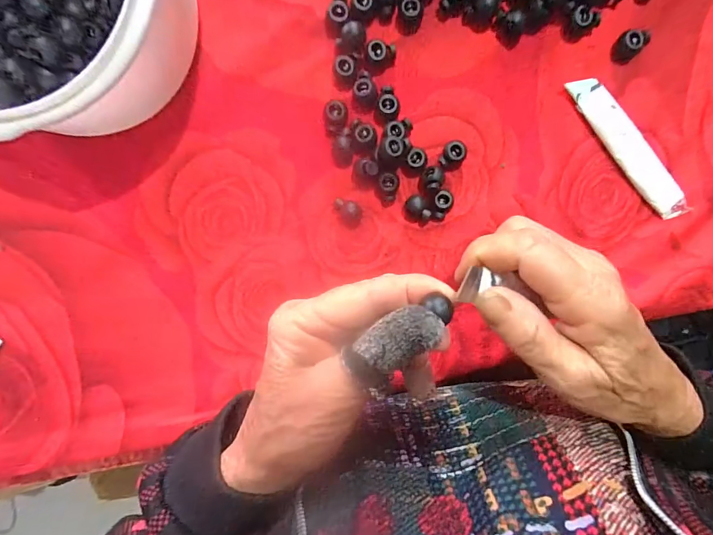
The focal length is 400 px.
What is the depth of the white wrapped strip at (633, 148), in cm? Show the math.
Edge pixels: (579, 80), (677, 216)
Physical size ~ 11.0 cm
Size in pixels = sqrt((677 - 579)**2 + (216 - 80)**2) = 168 px
Depth = focal length * physical size / size in pixels = 400 * 11.0 / 168 = 26.2 cm
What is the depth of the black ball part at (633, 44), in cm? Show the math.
Edge pixels: (645, 30), (613, 62)
Physical size ~ 2.9 cm
Size in pixels = sqrt((645 - 613)**2 + (62 - 30)**2) = 45 px
Depth = focal length * physical size / size in pixels = 400 * 2.9 / 45 = 25.8 cm
